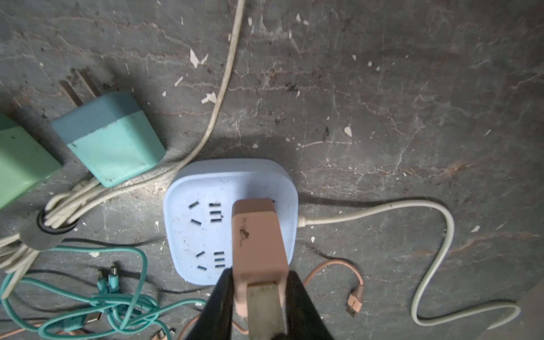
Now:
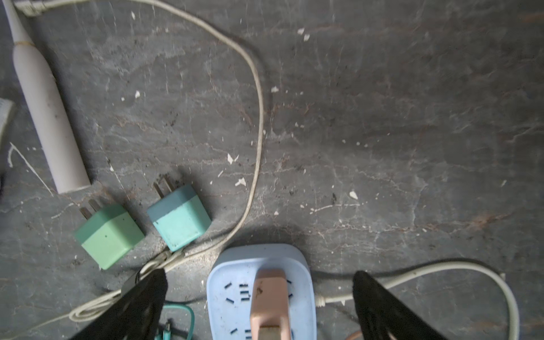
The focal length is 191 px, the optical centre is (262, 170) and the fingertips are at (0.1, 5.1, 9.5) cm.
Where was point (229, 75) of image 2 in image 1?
out of view
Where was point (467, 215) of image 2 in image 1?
[445, 162]
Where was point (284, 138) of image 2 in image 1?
[278, 39]
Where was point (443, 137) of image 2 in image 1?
[459, 71]
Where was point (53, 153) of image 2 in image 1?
out of view
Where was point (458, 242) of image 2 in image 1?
[428, 186]
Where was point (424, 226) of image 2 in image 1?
[406, 170]
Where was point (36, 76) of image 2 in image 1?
out of view
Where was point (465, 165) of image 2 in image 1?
[465, 109]
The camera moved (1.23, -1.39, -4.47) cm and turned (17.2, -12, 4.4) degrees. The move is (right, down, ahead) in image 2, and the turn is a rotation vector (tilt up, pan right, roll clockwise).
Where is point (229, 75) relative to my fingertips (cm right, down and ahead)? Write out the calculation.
In image 1: out of view, so can't triangulate
Depth by eye ≈ 18.3 cm
Right of the camera ≈ -3.1 cm
Down from the camera ≈ -8.5 cm
Offset = (right, down, depth) − fingertips = (-3.1, -8.5, 18.3) − (0.1, 5.1, 9.5) = (-3.2, -13.6, 8.8) cm
Between the fingers? no
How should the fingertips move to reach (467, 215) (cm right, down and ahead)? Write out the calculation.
In image 1: (445, 162)
Lens distortion: small
Corrected for the turn = (445, 162) rotated by (-17.2, 12, -4.4) degrees = (550, 206)
Parallax in x = 550 − 467 = 83 px
Pixels from centre = 550 − 262 = 288 px
Depth = (focal length × move right − pixels from centre × move ahead) ÷ parallax = (191 × 1.23 − 288 × (-4.47)) ÷ 83 = (234.93 − (-1287.36)) ÷ 83 = 1522.29 ÷ 83 = 18.3 cm
Right of the camera ≈ 19.8 cm
Down from the camera ≈ 4.1 cm
Offset = (right, down, depth) − fingertips = (19.8, 4.1, 18.3) − (0.1, 5.1, 9.5) = (19.7, -1.0, 8.8) cm
Between the fingers? no
